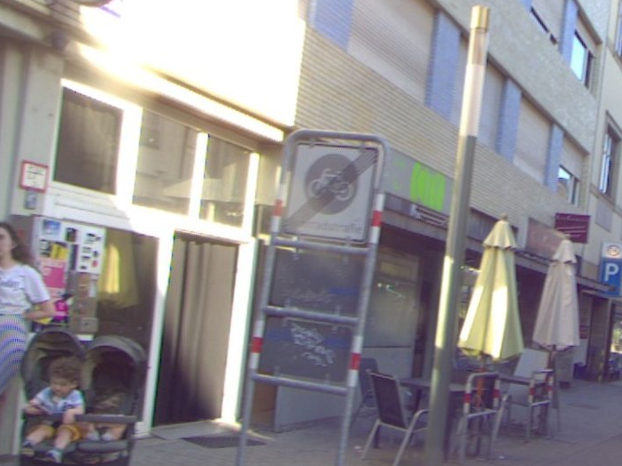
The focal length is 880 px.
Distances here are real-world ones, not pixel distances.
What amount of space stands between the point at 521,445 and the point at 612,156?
16.5 meters

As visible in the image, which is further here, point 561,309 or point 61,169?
point 561,309

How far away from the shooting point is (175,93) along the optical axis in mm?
8487

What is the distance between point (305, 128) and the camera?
33.1ft

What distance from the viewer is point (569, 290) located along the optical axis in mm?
11869

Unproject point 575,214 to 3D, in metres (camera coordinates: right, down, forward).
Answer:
(6.44, -0.49, 20.88)

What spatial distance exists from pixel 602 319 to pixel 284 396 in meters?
18.5

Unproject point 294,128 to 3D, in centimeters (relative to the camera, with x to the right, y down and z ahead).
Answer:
(-14, -107, 990)

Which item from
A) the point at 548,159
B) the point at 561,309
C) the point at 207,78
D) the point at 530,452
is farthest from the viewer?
the point at 548,159

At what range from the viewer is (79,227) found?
762 cm

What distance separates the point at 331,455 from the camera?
9018 mm

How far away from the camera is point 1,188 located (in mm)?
7302

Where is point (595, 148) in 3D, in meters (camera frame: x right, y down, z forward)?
(7.40, -2.20, 22.32)

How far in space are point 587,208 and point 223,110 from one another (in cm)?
1506

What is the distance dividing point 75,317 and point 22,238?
0.69m

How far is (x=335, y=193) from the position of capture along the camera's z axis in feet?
18.5

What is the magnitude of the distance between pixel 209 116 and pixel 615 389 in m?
19.4

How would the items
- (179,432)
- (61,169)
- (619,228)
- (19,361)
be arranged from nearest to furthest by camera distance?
(19,361) < (61,169) < (179,432) < (619,228)

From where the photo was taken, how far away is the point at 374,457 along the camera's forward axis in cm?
907

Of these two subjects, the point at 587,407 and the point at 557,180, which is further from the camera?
the point at 557,180

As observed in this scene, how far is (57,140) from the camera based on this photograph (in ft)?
25.5

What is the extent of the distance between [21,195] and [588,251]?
18.3 metres

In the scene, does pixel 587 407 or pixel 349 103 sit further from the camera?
pixel 587 407
